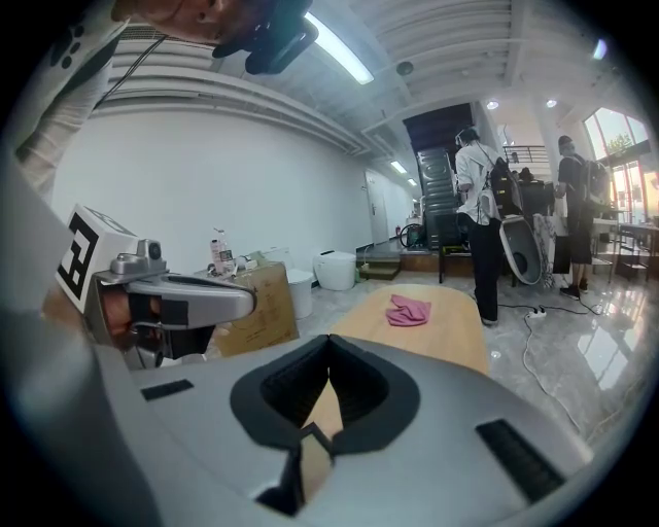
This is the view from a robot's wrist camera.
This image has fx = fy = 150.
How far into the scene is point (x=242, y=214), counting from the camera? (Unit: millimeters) 1513 millimeters.
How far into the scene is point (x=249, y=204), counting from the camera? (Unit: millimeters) 1567 millimeters.
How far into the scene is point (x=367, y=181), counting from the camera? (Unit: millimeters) 3589 millimeters.
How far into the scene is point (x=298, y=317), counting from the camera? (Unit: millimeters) 1456 millimeters.
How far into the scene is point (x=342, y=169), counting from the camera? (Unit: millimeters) 2862 millimeters.
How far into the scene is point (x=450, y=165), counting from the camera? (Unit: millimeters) 1781 millimeters.
